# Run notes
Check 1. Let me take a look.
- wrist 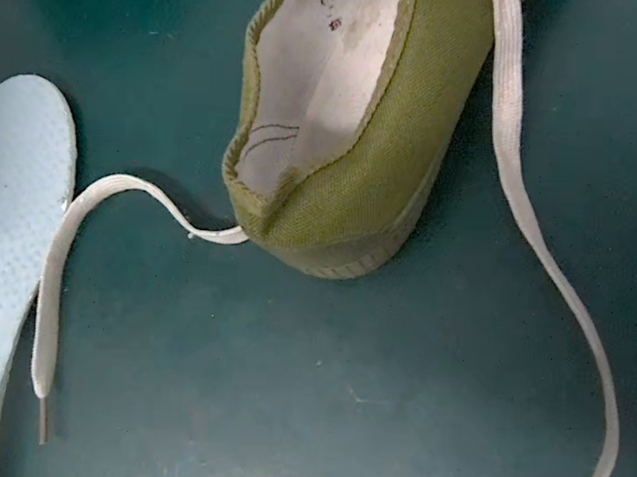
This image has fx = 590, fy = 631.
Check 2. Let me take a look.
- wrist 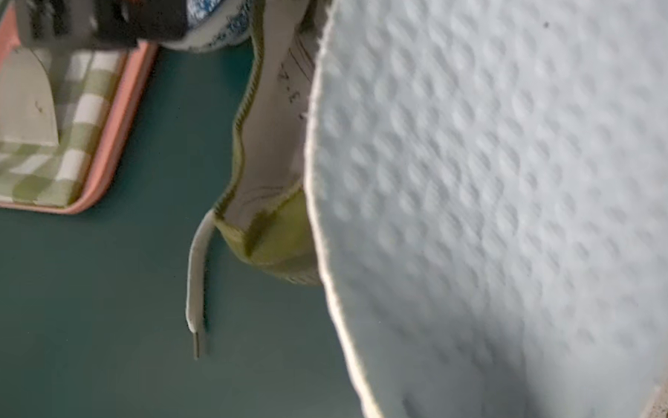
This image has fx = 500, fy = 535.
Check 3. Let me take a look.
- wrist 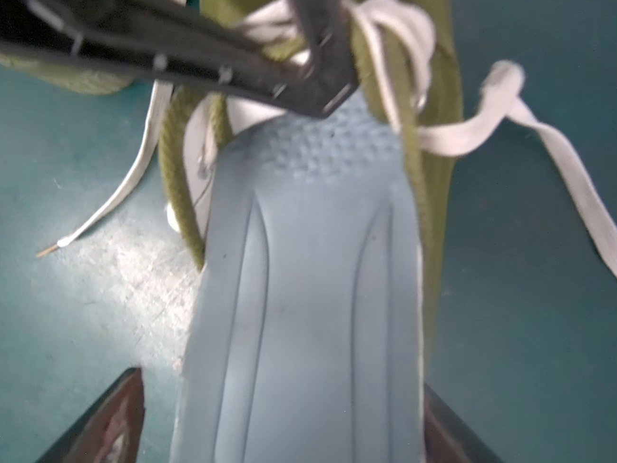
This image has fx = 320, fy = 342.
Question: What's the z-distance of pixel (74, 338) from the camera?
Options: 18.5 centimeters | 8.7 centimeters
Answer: 18.5 centimeters

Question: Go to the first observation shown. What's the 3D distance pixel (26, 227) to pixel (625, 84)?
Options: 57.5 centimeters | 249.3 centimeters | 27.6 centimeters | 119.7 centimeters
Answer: 27.6 centimeters

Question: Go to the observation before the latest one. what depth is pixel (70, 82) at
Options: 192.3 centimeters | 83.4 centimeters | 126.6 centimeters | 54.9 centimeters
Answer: 54.9 centimeters

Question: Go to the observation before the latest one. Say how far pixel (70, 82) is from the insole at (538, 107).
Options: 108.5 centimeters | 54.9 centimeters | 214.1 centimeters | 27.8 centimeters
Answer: 54.9 centimeters

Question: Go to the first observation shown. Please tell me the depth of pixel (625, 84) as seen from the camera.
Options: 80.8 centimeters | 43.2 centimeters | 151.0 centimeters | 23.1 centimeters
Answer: 23.1 centimeters

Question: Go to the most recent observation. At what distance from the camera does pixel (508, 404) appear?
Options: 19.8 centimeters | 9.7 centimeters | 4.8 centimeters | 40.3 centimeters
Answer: 19.8 centimeters

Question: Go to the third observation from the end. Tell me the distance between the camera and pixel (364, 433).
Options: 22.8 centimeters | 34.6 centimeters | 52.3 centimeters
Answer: 22.8 centimeters

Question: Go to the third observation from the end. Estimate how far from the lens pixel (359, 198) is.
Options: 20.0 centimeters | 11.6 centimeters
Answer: 20.0 centimeters

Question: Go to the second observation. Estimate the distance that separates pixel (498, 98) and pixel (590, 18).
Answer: 1.7 centimeters

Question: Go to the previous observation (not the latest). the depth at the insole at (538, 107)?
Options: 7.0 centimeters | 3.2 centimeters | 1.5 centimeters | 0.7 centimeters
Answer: 7.0 centimeters

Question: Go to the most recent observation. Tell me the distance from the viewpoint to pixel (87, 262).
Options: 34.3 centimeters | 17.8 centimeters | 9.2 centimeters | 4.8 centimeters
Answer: 17.8 centimeters

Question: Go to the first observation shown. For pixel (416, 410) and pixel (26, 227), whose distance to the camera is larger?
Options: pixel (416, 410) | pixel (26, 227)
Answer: pixel (26, 227)

